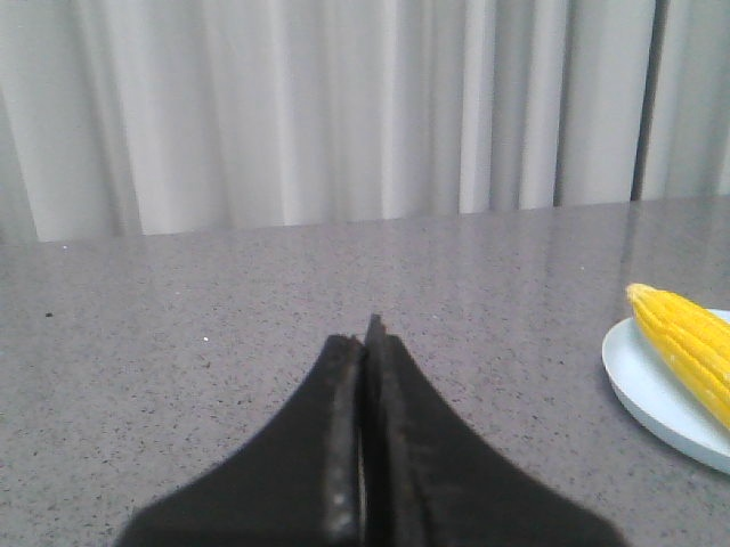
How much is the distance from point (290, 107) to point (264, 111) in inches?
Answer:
roughly 1.3 inches
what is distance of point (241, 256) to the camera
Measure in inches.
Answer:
roughly 25.4 inches
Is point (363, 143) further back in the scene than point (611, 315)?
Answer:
yes
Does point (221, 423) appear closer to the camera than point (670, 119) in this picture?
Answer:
yes
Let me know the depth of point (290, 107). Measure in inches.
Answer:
roughly 26.9 inches
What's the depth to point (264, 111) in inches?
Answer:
roughly 27.2 inches
